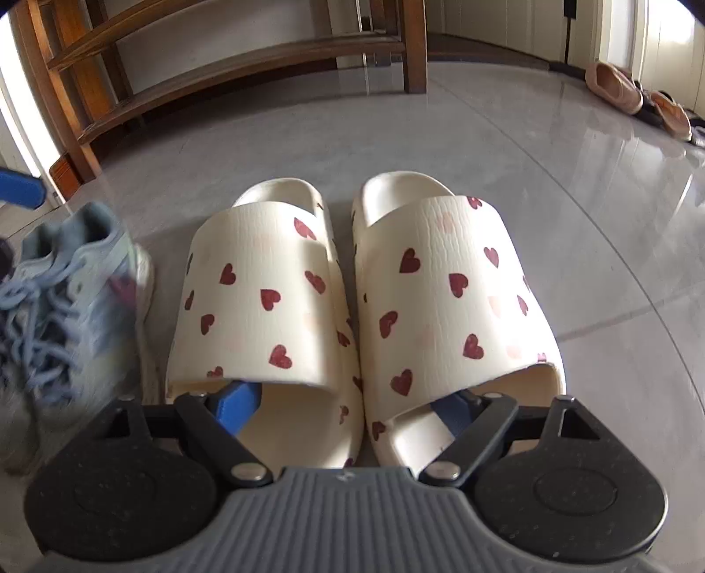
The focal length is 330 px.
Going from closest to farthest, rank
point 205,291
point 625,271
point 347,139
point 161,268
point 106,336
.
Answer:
1. point 205,291
2. point 106,336
3. point 625,271
4. point 161,268
5. point 347,139

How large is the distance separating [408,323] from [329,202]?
213 mm

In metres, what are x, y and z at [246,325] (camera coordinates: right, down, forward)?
(-0.042, 0.010, 0.122)

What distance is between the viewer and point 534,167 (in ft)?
1.080

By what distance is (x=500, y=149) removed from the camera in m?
0.359

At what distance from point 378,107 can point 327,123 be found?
99 mm

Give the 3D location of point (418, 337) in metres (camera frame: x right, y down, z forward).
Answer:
(0.025, 0.015, 0.126)

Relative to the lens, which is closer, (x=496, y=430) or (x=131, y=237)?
(x=496, y=430)

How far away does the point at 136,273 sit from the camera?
22.1cm

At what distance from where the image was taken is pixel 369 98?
499 millimetres

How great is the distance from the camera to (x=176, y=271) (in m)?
0.273

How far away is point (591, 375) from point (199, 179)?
46.6 centimetres

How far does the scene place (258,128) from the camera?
1.510 ft

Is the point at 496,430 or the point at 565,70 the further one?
the point at 565,70

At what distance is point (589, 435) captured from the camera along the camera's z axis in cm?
6.2

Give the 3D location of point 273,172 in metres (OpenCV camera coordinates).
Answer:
(-0.096, -0.150, 0.362)

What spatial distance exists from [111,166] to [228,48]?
386 mm

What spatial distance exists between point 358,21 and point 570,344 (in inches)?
31.74

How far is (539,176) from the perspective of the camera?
31.6cm

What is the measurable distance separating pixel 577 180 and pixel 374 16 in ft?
2.035

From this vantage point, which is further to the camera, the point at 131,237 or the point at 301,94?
the point at 301,94

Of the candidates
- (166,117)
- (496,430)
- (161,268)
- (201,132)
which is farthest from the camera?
(166,117)

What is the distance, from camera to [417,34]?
412mm
